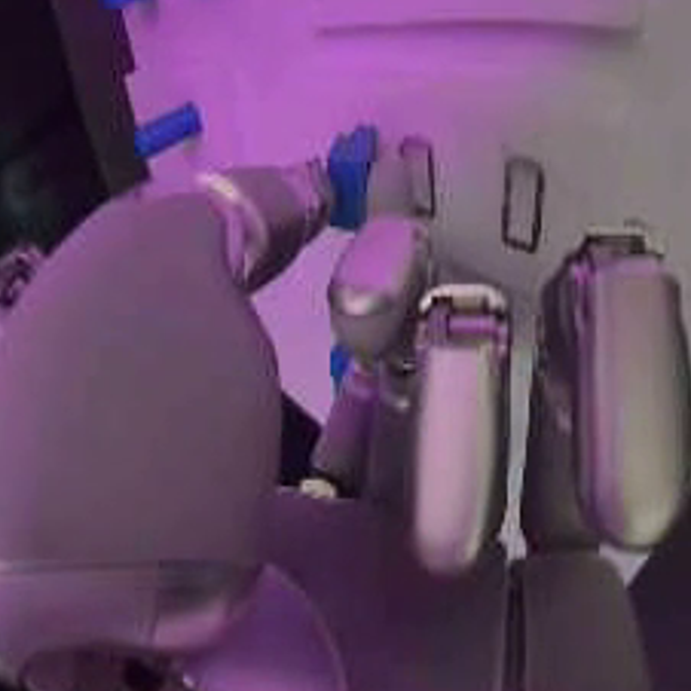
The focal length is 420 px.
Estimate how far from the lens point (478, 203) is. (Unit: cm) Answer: About 12.4 centimetres.
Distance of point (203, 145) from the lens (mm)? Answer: I'd say 221 millimetres.
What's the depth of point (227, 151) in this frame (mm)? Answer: I'd estimate 206 millimetres.
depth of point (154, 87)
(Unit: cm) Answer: Roughly 23.1 centimetres from the viewpoint.
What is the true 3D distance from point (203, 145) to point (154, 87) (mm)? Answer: I get 60 millimetres.
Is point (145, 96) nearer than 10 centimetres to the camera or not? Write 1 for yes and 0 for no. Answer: 0
